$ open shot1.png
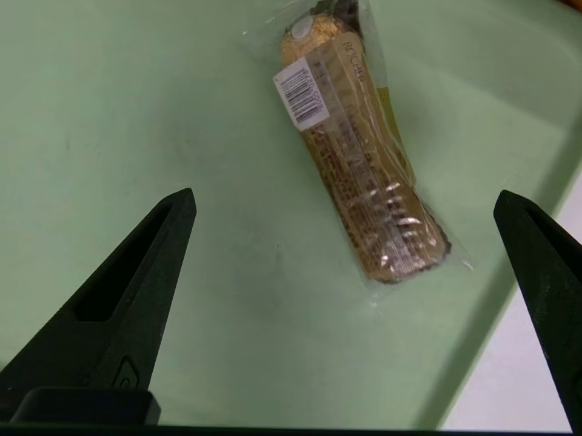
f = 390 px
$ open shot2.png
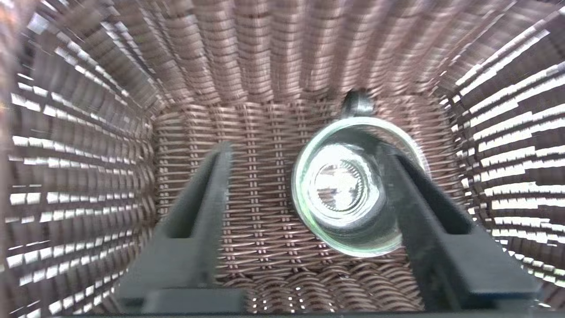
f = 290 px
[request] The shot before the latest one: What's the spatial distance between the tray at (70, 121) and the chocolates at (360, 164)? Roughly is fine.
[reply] ~5 inches
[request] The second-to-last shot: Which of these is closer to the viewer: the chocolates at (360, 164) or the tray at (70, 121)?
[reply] the chocolates
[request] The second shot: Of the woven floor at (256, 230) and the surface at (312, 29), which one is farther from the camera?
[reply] the woven floor at (256, 230)
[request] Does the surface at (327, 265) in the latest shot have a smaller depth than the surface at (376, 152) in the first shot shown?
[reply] no
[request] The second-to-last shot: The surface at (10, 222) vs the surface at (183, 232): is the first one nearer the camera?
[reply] no
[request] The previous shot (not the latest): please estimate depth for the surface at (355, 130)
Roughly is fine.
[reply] ~6 inches
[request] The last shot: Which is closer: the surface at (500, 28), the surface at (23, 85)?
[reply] the surface at (23, 85)
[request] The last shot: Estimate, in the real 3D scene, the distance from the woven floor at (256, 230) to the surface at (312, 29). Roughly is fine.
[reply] ~5 inches
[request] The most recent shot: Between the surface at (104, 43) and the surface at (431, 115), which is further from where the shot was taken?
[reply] the surface at (431, 115)
